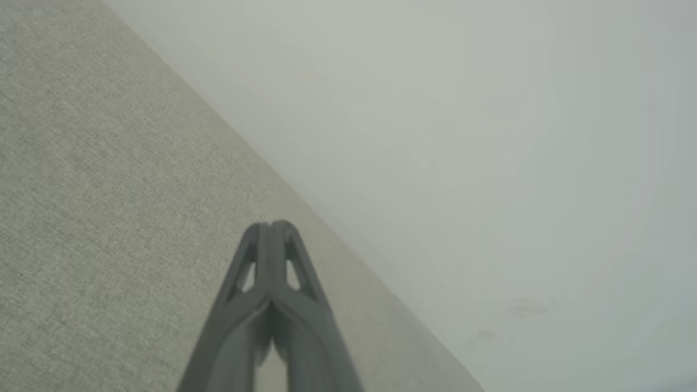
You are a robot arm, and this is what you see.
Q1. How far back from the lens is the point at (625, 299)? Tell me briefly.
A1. 87.9cm, roughly.

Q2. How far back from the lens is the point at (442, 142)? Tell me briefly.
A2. 66.9cm, roughly.

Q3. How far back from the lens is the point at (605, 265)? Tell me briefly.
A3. 82.8cm, roughly.

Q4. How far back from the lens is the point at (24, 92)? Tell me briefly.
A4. 20.9cm, roughly.

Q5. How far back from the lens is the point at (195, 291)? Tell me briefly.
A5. 23.6cm, roughly.

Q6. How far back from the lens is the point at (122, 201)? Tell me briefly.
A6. 22.5cm, roughly.

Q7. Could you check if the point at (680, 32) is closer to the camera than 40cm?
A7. No

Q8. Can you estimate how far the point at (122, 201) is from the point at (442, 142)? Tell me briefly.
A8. About 52.6cm apart.

